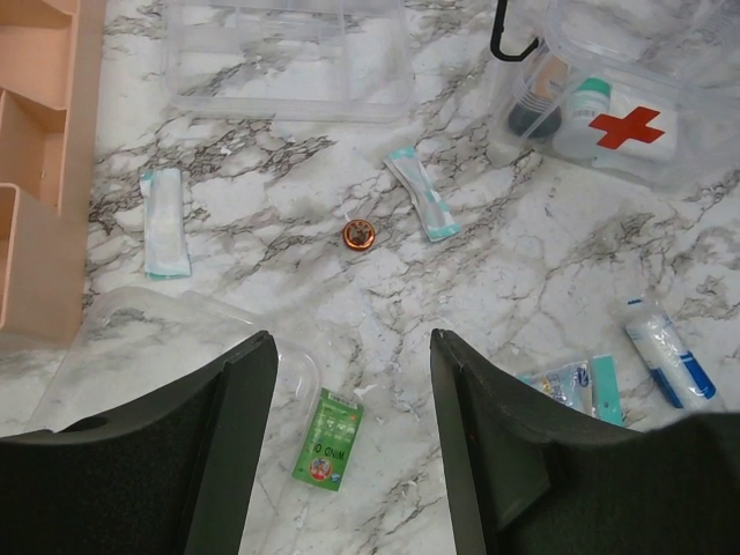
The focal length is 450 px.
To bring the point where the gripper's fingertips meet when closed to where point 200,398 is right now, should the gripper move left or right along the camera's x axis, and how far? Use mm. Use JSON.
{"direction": "left", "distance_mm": 27}

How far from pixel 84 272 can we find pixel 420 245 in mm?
257

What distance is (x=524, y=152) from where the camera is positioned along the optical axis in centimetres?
42.0

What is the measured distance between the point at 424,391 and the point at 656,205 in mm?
292

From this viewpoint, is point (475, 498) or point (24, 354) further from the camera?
point (24, 354)

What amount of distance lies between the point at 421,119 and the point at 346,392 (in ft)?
0.814

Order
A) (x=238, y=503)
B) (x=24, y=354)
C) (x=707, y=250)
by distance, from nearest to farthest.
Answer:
(x=238, y=503) < (x=24, y=354) < (x=707, y=250)

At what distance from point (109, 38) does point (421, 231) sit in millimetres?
308

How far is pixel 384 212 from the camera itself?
382mm

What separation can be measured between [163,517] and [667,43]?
0.618 metres

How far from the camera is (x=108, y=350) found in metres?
0.321

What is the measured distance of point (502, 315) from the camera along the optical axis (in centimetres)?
37.8

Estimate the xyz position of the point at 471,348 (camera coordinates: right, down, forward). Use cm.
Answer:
(2.6, 1.7, 12.2)

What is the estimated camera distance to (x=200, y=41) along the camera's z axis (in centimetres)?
39.0

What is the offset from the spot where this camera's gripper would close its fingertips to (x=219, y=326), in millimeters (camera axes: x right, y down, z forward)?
(-109, 14, 188)

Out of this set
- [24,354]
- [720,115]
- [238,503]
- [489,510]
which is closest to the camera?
[489,510]

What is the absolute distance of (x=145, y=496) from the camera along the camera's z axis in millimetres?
64

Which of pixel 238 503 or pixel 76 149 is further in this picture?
pixel 76 149

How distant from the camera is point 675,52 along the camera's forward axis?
483mm

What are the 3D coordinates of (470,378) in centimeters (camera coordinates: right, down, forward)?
(2.1, 2.1, 9.9)

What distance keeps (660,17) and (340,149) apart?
40.0cm

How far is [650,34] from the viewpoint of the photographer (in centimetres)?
48.3

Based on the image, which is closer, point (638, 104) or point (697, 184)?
point (638, 104)

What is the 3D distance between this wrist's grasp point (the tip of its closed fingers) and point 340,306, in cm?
20.9

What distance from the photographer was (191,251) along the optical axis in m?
0.347

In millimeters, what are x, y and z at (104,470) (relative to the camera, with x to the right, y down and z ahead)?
(-33, 22, 54)

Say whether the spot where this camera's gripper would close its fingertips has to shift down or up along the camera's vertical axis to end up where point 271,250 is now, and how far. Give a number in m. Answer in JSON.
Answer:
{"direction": "up", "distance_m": 0.045}
